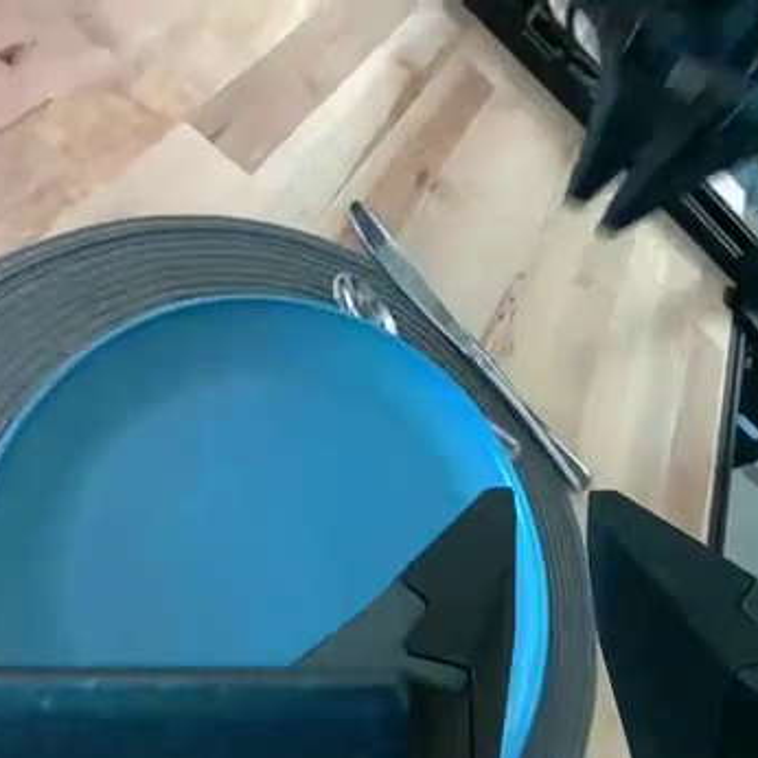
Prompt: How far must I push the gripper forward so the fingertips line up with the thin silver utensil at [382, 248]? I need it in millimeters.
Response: 353 millimeters.

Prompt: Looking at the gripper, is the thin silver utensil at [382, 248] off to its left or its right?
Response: Left.

